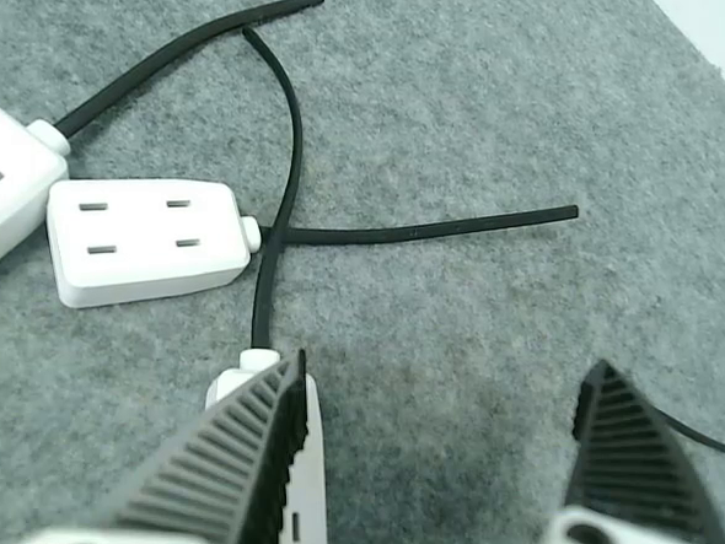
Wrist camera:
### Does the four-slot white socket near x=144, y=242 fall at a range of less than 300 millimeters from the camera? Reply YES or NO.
YES

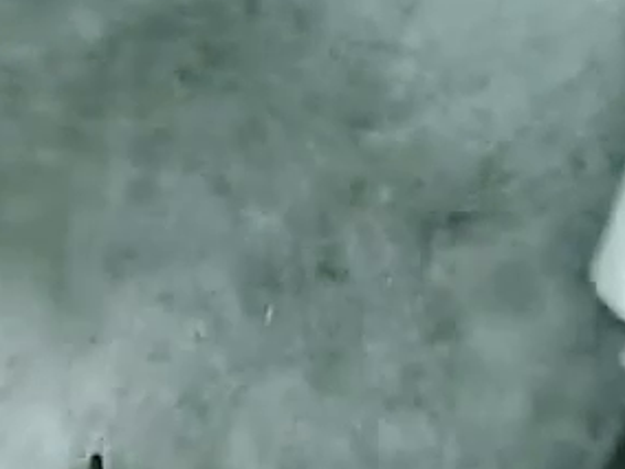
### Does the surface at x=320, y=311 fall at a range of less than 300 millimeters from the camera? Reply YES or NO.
YES

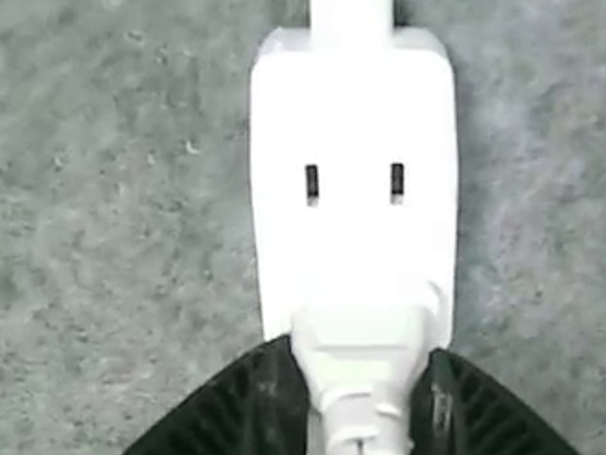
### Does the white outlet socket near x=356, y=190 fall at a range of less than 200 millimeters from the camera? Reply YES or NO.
YES

